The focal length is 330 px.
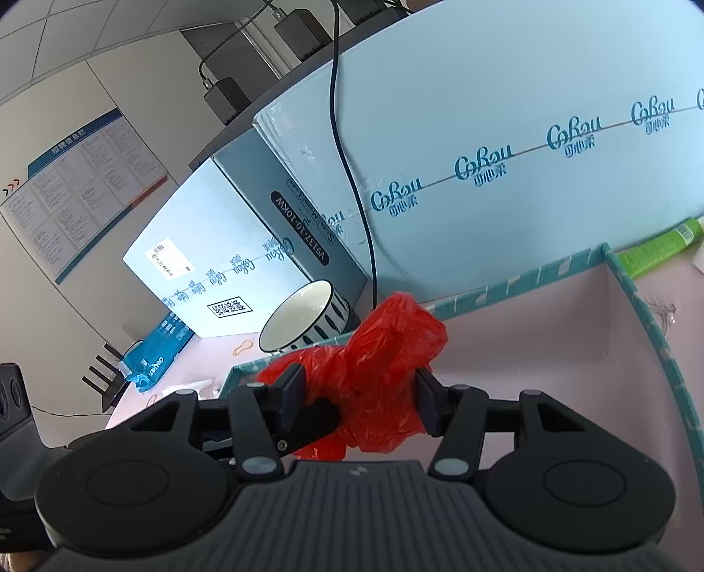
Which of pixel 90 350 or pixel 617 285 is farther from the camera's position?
pixel 90 350

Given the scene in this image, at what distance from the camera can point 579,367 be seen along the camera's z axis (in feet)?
0.69

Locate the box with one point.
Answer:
(638, 308)

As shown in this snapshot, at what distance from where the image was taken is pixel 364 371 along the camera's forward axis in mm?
127

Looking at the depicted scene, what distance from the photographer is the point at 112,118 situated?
1607 millimetres

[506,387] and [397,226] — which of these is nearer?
[506,387]

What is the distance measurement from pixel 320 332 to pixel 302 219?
153 millimetres

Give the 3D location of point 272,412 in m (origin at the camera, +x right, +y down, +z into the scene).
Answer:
(-0.026, 0.037, 0.094)

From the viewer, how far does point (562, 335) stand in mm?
190

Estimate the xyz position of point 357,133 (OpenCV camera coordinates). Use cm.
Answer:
(0.2, -13.5, 25.6)

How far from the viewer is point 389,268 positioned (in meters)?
0.35

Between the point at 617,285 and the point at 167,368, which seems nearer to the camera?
the point at 617,285

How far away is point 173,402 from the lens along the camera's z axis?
0.08m

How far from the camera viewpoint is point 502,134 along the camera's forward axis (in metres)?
0.22

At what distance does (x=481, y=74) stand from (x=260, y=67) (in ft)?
12.79

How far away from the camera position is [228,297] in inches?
20.35

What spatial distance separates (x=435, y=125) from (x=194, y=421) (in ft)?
0.83

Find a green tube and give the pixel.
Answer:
(660,251)

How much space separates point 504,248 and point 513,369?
0.419 feet
